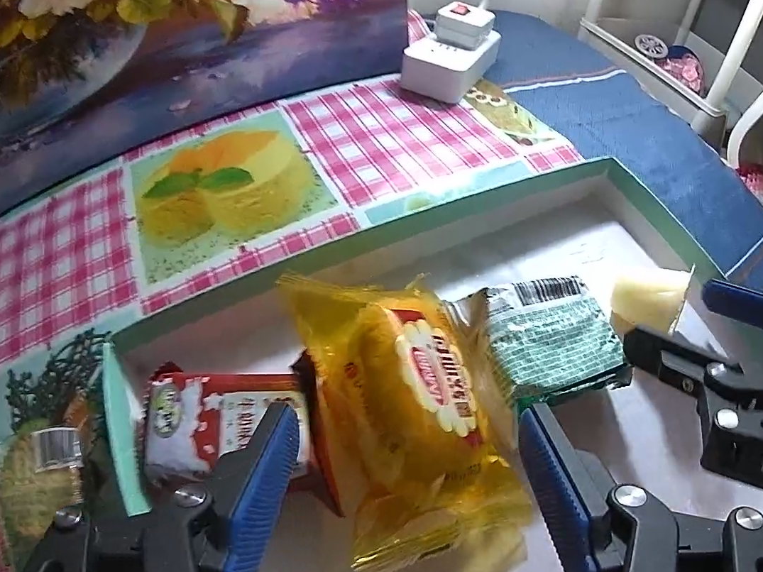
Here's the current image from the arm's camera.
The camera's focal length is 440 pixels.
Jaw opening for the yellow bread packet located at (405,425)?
Roughly 2.1 in.
